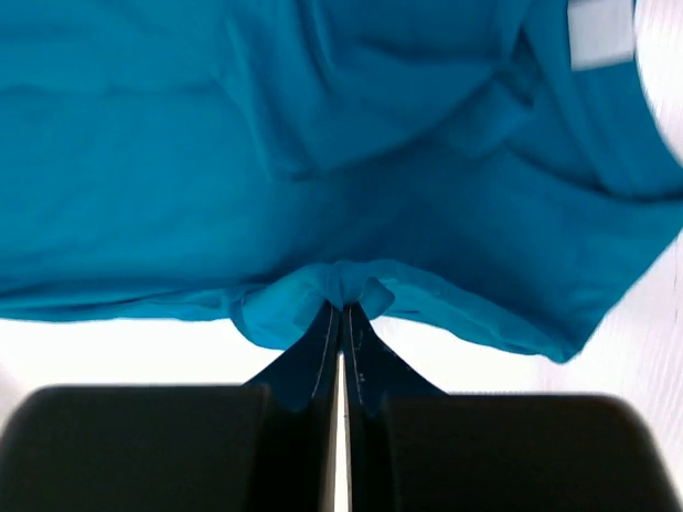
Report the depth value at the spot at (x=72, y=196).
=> 316 millimetres.
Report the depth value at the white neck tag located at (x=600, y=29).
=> 179 millimetres.
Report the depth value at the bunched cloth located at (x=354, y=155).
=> 231 millimetres.
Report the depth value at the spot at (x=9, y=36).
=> 248 millimetres.
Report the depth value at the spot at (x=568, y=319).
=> 246 millimetres.
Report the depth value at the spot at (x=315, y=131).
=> 228 millimetres.
